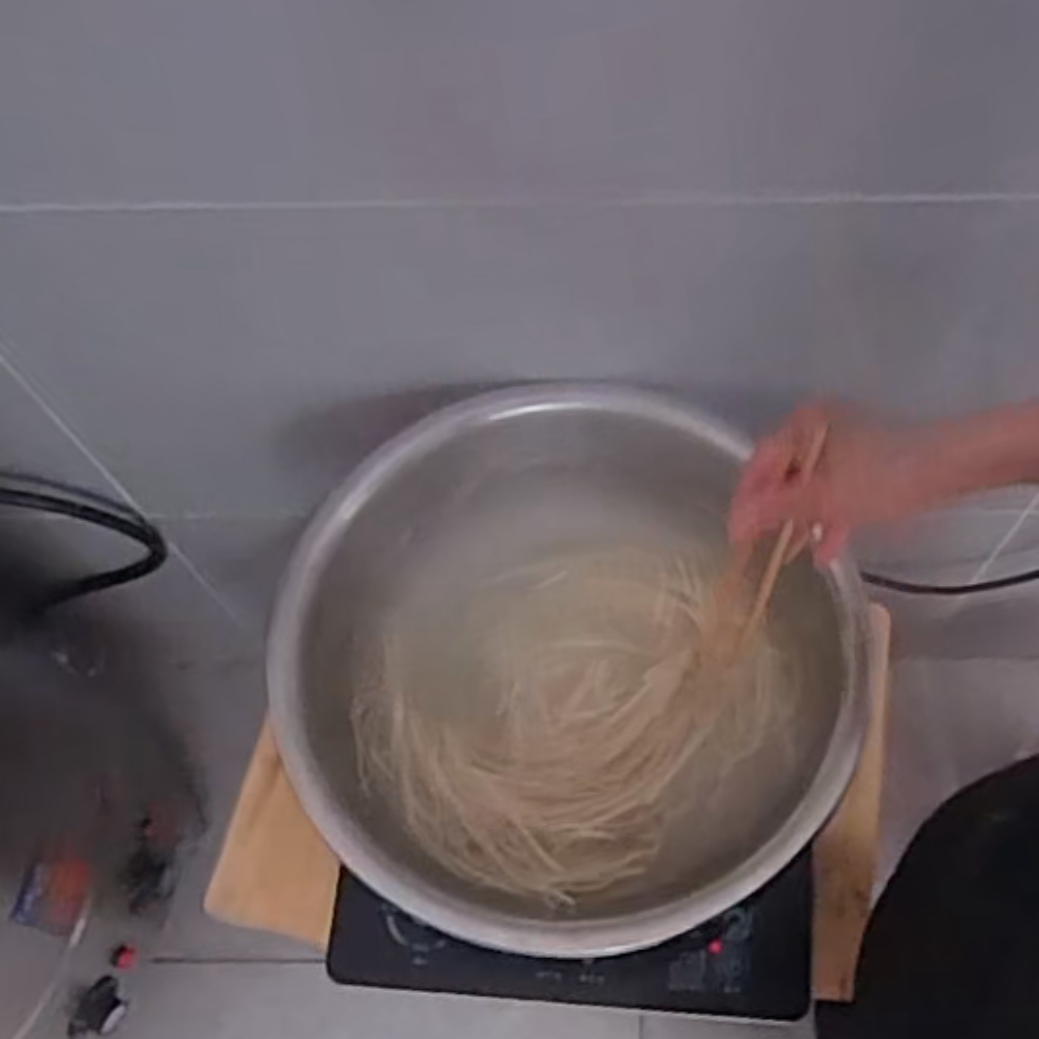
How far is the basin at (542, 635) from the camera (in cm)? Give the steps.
Edges: (266, 646), (879, 646)
Physical size ≈ 43.8 cm
Size in the image = 879 - 266 = 613 px
Focal length ≈ 1110 px
Distance = focal length × physical size / size in the image = 1110 × 43.8 / 613 = 79.3 cm
